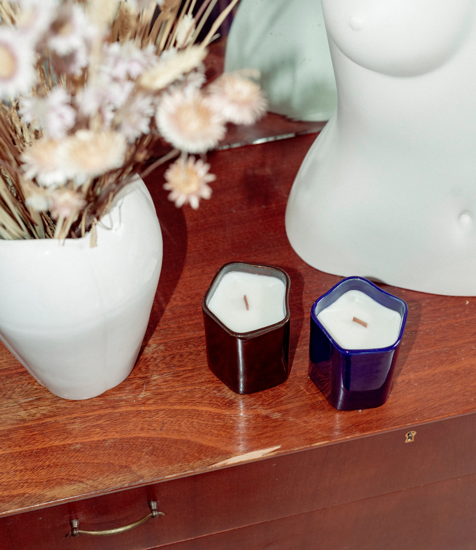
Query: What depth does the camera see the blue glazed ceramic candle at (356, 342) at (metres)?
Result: 0.795 m
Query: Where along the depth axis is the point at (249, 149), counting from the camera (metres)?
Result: 1.073 m
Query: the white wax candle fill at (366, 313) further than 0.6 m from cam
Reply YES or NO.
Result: YES
